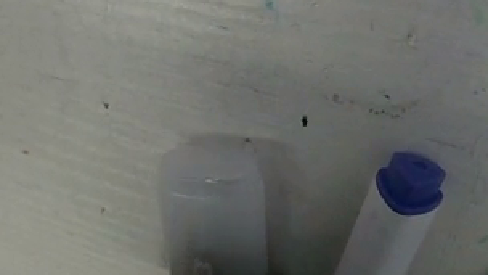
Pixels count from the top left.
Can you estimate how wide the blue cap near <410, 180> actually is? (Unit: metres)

0.012 metres.

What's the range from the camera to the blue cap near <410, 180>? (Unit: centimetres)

11.7 centimetres.

